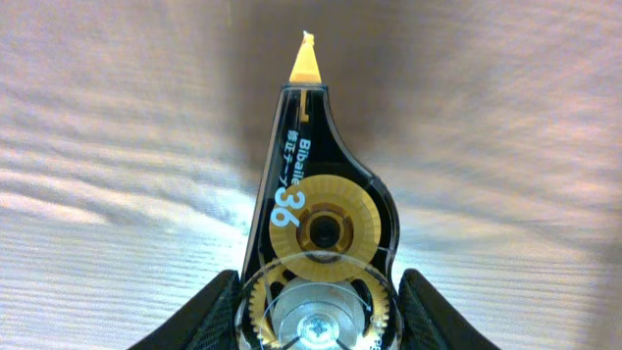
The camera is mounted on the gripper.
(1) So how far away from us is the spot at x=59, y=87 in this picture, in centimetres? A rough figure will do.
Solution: 13 centimetres.
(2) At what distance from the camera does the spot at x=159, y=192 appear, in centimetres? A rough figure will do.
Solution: 14 centimetres.
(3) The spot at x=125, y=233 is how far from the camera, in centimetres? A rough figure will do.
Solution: 15 centimetres.
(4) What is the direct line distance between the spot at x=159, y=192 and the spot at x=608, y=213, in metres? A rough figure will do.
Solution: 0.20 metres.
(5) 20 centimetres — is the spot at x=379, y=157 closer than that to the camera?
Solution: Yes.
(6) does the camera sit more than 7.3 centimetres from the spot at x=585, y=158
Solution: Yes.
